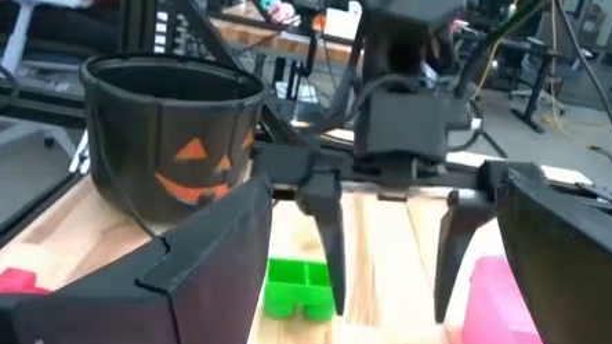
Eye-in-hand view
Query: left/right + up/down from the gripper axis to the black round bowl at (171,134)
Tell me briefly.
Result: Move the gripper 162 mm left and 87 mm down.
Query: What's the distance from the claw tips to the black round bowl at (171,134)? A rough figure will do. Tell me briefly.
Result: Close to 313 mm.
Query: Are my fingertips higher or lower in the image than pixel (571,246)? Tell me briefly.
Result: In the image, the fingertips appear higher than pixel (571,246).
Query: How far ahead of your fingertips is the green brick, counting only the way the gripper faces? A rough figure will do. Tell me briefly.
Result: About 178 mm.
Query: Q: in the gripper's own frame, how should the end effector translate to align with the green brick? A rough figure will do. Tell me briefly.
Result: Translate 49 mm left and 182 mm down.
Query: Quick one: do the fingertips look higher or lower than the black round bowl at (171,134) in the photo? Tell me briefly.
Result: In the photo, the fingertips appear lower than the black round bowl at (171,134).
